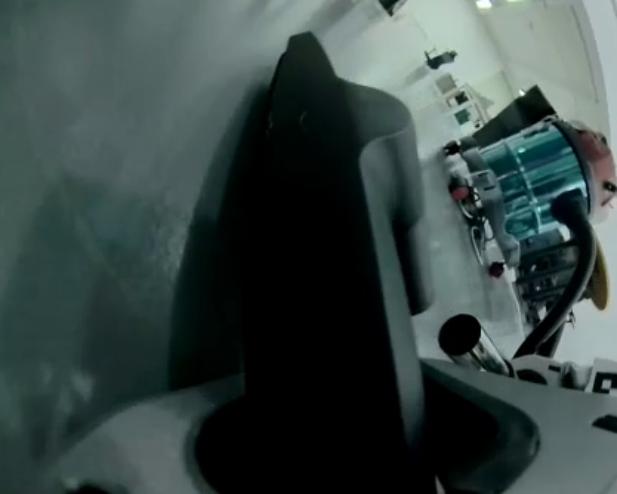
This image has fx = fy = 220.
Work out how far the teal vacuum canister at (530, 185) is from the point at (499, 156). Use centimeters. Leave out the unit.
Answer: 11.2
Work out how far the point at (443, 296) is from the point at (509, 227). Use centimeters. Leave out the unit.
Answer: 35.9
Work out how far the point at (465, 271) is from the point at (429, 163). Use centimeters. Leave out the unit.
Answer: 25.3
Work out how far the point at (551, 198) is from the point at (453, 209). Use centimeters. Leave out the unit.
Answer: 25.1
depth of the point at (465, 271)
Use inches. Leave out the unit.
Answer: 14.2
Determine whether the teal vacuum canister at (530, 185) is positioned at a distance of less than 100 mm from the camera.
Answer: No
